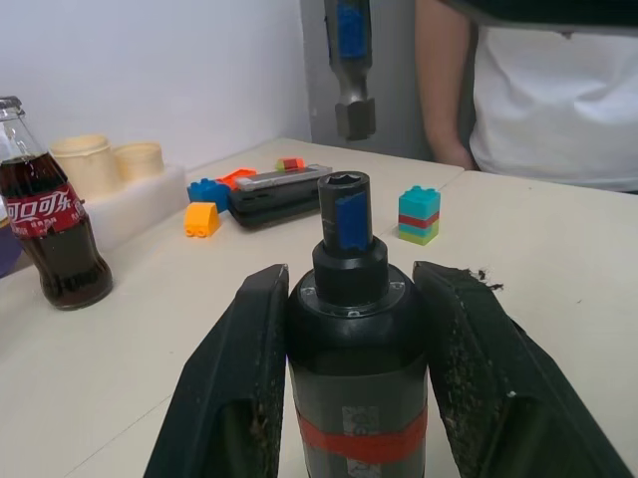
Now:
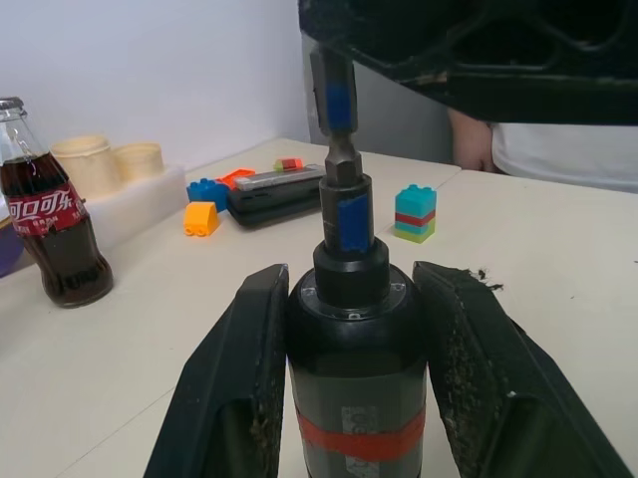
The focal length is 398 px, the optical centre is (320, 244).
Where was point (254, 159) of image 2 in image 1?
[255, 159]
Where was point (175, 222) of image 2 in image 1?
[176, 223]
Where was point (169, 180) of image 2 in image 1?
[170, 180]
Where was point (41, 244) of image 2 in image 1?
[39, 246]
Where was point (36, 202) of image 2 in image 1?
[34, 203]
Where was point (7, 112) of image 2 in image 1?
[4, 111]
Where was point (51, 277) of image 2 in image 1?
[49, 279]
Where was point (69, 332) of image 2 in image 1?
[67, 335]
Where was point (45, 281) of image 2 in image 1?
[43, 283]
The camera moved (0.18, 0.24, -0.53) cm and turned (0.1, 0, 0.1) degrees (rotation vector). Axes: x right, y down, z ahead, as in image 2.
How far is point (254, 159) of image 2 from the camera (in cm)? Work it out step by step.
Match in image 1: (255, 159)
Lens distortion: small
Corrected for the turn = (255, 159) rotated by (-0.1, 0, -0.1) degrees = (255, 160)
Disparity in x = 255 − 254 = 1 px, too small to triangulate
Depth by eye ≈ 73.5 cm
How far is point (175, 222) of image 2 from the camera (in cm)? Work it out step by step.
Match in image 1: (176, 223)
Lens distortion: small
Corrected for the turn = (176, 223) rotated by (-0.1, 0, -0.1) degrees = (176, 224)
Disparity in y = 224 − 222 = 2 px, too small to triangulate
Depth by eye ≈ 51.6 cm
